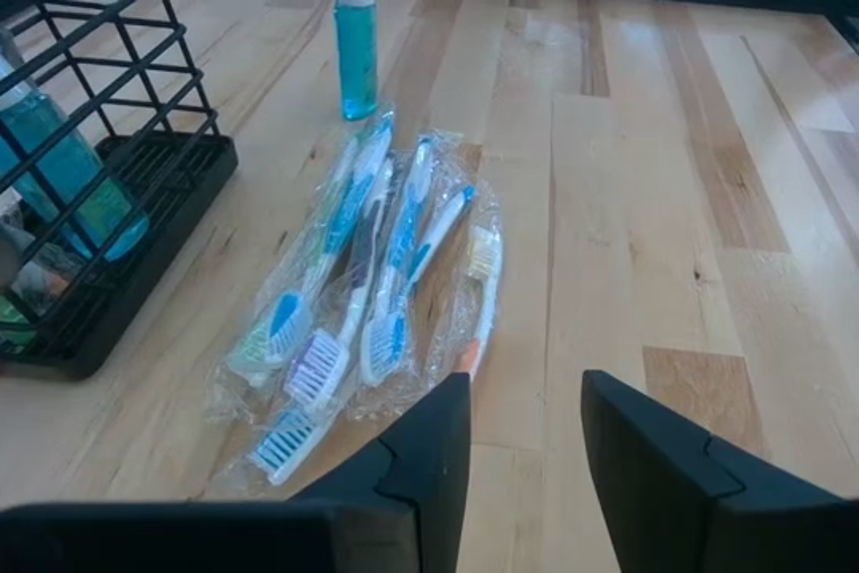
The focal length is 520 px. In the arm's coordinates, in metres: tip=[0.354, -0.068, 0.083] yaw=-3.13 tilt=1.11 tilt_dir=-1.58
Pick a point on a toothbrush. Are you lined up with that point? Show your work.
Toothbrush: pixel (485, 241)
Where the gripper would land if it went straight down: (498, 533)
Offset right in the picture ≈ -0.005 m
Offset up in the picture ≈ 0.132 m
Picture right, in the arm's axes = (cos(yaw), sin(yaw)) = (cos(-3.13), sin(-3.13)) = (-1.000, -0.012)
Picture up, in the arm's axes = (-sin(yaw), cos(yaw)) = (0.012, -1.000)
Move = offset right × picture right + offset up × picture up = -0.005 × (-1.000, -0.012) + 0.132 × (0.012, -1.000) = (0.007, -0.132) m
New position = tip + move = (0.354, -0.068) + (0.007, -0.132) = (0.361, -0.200) m
Length of the move = √(0.007² + (-0.132)²) = 0.132 m
Lined up (within 0.02 m)? 0.132 ≥ 0.02, so no
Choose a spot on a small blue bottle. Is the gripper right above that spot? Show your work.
Small blue bottle: pixel (358, 53)
Where the gripper would land if it went straight down: (498, 533)
Offset right in the picture ≈ -0.086 m
Offset up in the picture ≈ 0.258 m
Picture right, in the arm's axes = (cos(yaw), sin(yaw)) = (cos(-3.13), sin(-3.13)) = (-1.000, -0.012)
Picture up, in the arm's axes = (-sin(yaw), cos(yaw)) = (0.012, -1.000)
Move = offset right × picture right + offset up × picture up = -0.086 × (-1.000, -0.012) + 0.258 × (0.012, -1.000) = (0.089, -0.257) m
New position = tip + move = (0.354, -0.068) + (0.089, -0.257) = (0.443, -0.325) m
Length of the move = √(0.089² + (-0.257)²) = 0.272 m
Lined up (within 0.02 m)? 0.272 ≥ 0.02, so no
